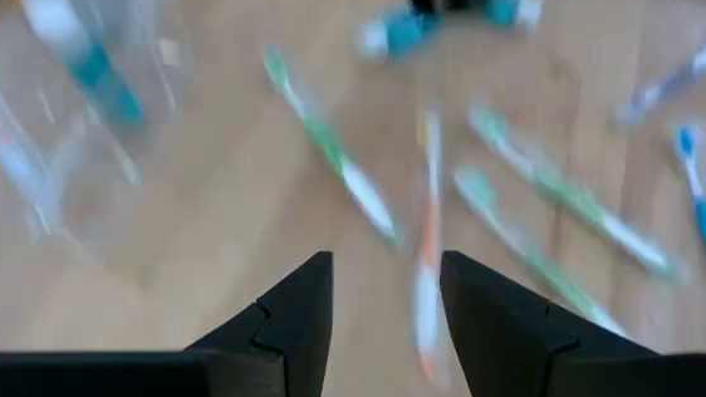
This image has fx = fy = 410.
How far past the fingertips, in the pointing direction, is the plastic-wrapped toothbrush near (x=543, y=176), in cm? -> 20.3
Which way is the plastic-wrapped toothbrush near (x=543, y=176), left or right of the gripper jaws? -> right
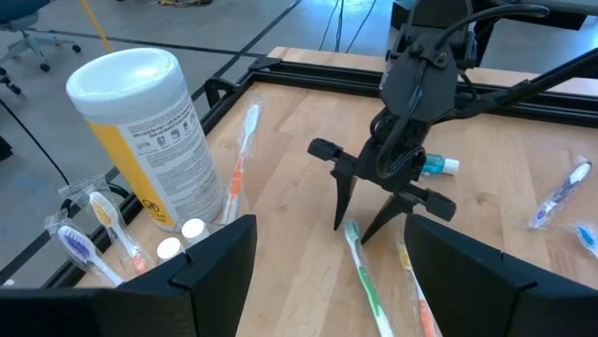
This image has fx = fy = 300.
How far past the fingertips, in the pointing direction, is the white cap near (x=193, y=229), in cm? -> 16.5
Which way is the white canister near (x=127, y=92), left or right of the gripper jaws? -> left
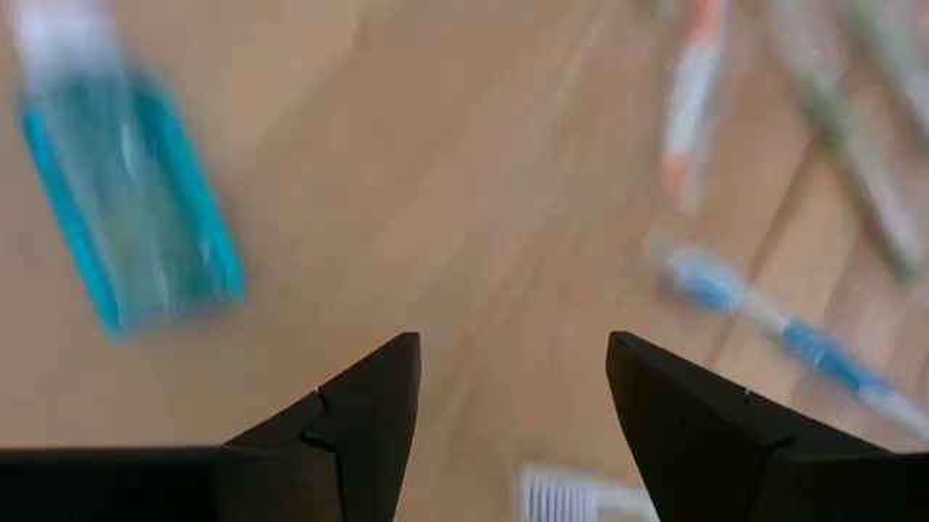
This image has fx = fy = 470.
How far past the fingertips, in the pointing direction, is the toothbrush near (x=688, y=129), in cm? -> 11.7
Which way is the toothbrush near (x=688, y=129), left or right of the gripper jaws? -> right
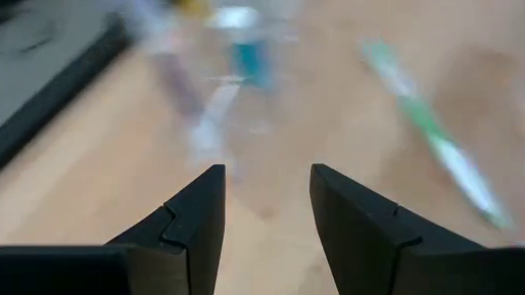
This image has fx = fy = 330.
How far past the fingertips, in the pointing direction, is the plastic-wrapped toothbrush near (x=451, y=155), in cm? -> 13.5
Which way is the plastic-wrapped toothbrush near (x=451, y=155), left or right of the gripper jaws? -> right
